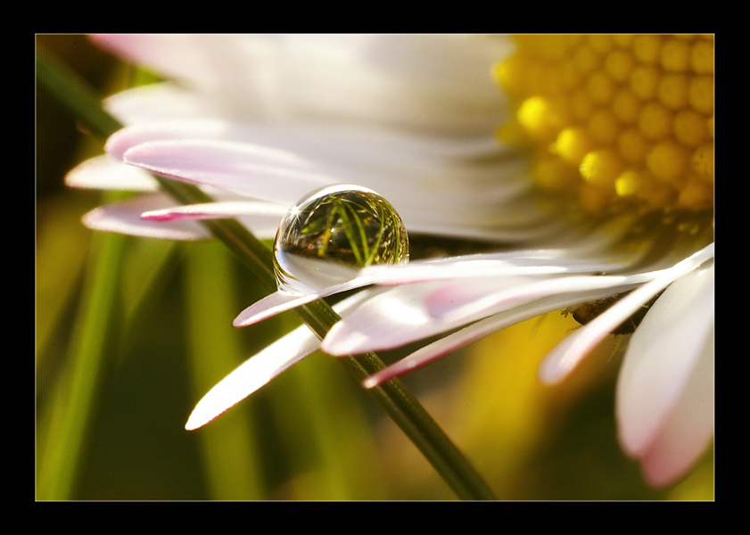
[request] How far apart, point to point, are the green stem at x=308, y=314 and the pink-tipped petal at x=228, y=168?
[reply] ~0.4 cm
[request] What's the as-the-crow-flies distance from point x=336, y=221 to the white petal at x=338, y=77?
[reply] My estimate is 0.7 cm.
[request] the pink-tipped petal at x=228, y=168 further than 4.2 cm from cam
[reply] nope
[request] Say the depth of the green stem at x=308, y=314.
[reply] Looks like 1.9 cm.
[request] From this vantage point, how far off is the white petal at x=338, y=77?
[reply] Its depth is about 2.6 cm.
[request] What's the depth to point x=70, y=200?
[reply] I'd say 2.5 cm.
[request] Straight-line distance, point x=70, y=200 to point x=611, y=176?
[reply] Estimated: 1.2 cm.
